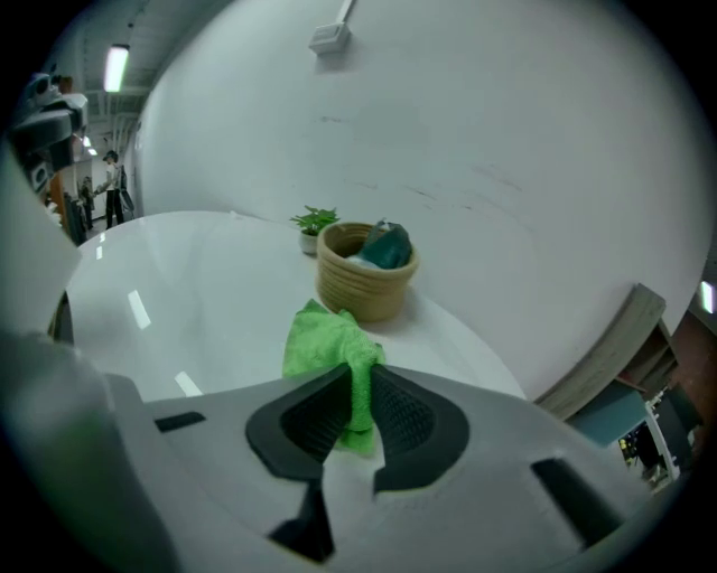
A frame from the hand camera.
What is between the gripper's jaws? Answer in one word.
Cloth
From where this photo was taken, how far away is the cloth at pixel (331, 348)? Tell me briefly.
Depth: 12.6 centimeters.
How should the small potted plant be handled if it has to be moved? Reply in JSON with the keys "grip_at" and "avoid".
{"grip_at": "the sides of the pot", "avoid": "squeezing or pulling the leaves"}
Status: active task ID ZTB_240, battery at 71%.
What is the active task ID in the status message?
The active task ID is ZTB_240.
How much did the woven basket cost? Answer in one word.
Unknown
